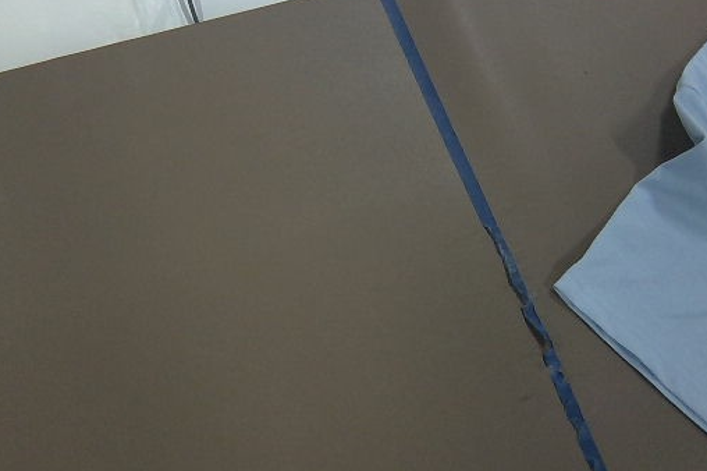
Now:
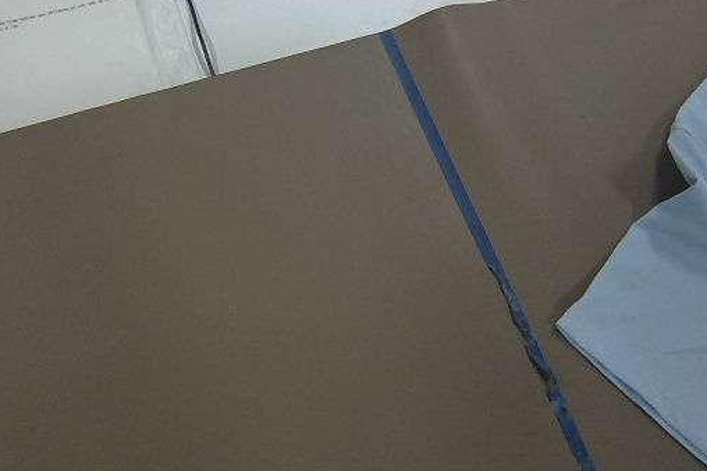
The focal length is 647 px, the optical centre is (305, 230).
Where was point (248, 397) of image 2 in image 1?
[231, 359]
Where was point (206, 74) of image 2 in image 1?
[190, 23]
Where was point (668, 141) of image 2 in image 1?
[674, 98]
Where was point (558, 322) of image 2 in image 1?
[556, 284]
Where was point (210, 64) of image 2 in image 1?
[195, 15]
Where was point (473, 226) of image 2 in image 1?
[470, 184]
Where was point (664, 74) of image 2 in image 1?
[670, 29]
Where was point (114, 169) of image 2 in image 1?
[91, 119]
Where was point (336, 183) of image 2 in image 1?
[326, 137]
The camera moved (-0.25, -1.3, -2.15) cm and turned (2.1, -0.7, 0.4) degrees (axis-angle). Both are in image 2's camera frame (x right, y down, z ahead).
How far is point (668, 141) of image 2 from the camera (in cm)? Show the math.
Match in image 1: (674, 98)
Lens distortion: small
Corrected for the turn = (674, 98) rotated by (-2.1, 0.7, -0.4) degrees = (681, 119)
Parallax in y = 119 - 141 = -22 px
Pixels from centre = 119 - 230 = -111 px
Depth = (focal length * move down - pixels from centre * move ahead) / parallax = (647 * (-1.3) - (-111) * (-2.15)) / (-22) = (-841.1 - 238.65) / (-22) = -1079.75 / (-22) = 49.1 cm
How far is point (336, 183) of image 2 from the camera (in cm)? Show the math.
Match in image 1: (326, 137)
Lens distortion: small
Corrected for the turn = (326, 137) rotated by (-2.1, 0.7, -0.4) degrees = (333, 161)
Parallax in y = 161 - 183 = -22 px
Pixels from centre = 161 - 230 = -69 px
Depth = (focal length * move down - pixels from centre * move ahead) / parallax = (647 * (-1.3) - (-69) * (-2.15)) / (-22) = (-841.1 - 148.35) / (-22) = -989.45 / (-22) = 45.0 cm
